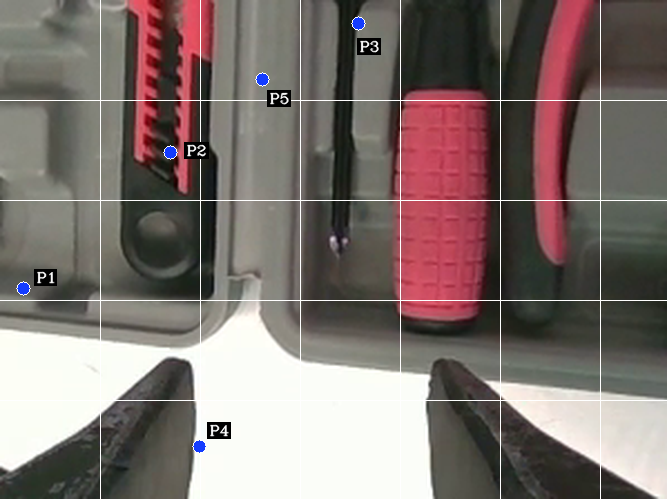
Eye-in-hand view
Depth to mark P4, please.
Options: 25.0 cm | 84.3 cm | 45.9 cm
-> 25.0 cm
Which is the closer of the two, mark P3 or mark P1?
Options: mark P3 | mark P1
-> mark P3
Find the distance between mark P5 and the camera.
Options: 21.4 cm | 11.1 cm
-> 21.4 cm
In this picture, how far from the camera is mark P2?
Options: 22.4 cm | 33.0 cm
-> 22.4 cm
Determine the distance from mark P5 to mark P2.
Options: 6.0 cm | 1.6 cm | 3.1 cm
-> 3.1 cm
